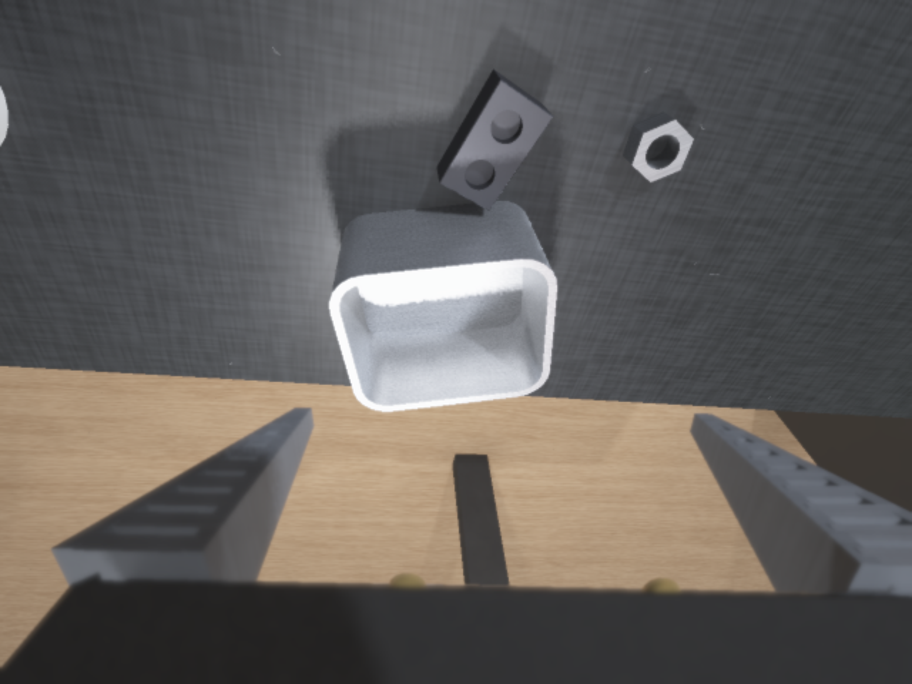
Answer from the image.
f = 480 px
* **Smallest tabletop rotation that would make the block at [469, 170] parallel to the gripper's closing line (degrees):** 58 deg
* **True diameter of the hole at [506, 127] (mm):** 18 millimeters
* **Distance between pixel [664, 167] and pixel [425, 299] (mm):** 180 millimeters
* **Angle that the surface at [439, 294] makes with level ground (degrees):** 0 deg
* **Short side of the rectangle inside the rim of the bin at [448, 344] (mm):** 99 millimeters
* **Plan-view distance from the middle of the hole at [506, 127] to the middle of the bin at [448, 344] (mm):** 116 millimeters
